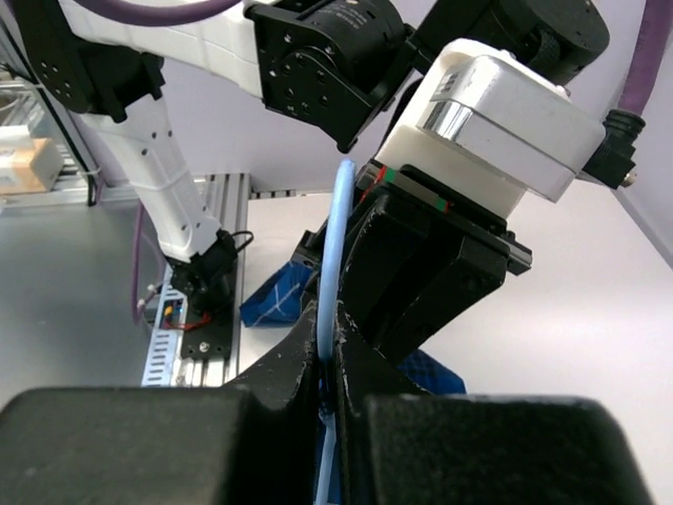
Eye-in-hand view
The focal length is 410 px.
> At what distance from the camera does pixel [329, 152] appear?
Approximately 82.5 cm.
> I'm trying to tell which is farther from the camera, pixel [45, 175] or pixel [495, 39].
Pixel [45, 175] is more distant.
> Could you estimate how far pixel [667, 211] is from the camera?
Somewhere near 71.4 cm.
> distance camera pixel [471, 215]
16.3 cm or so.
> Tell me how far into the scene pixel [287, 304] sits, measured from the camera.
Its depth is about 49.5 cm.
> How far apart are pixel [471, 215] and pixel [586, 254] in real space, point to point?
It's about 65.5 cm.
